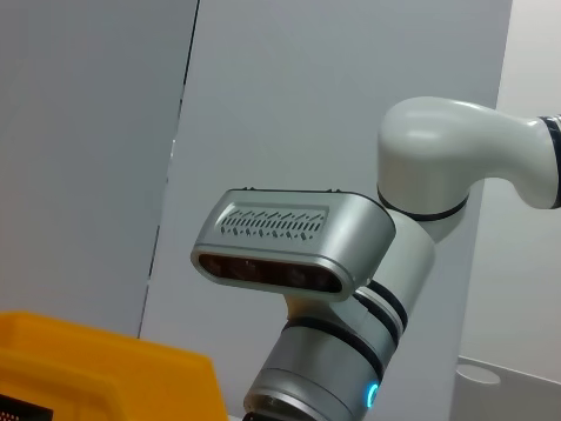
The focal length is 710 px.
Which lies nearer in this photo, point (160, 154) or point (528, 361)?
point (160, 154)

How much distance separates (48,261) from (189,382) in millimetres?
264

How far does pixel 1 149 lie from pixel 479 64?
1.883 feet

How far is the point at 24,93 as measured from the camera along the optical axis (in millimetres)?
664

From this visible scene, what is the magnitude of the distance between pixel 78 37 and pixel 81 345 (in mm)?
324

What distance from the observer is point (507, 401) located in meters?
1.724

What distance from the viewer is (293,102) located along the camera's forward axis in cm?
93.5

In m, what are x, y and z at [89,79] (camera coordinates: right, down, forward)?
(-0.204, -0.141, 0.758)

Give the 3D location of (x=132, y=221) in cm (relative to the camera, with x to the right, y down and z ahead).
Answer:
(-18.5, 1.4, 88.8)

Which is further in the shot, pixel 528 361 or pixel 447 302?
pixel 528 361

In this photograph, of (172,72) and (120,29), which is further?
(172,72)

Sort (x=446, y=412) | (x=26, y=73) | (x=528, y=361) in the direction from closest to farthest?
1. (x=26, y=73)
2. (x=446, y=412)
3. (x=528, y=361)

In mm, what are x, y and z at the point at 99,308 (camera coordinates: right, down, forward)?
(-216, 117, 850)

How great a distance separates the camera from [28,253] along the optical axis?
2.319 feet

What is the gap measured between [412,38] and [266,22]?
0.190 m

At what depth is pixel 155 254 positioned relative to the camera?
95.7cm

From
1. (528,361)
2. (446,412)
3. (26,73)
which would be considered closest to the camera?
(26,73)

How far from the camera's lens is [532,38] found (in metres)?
2.494

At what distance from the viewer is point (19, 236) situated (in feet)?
2.260

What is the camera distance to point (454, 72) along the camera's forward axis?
2.963 ft

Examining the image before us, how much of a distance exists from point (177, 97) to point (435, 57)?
0.337 m

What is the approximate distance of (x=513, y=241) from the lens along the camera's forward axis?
2.466 meters

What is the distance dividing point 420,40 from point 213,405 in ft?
1.841
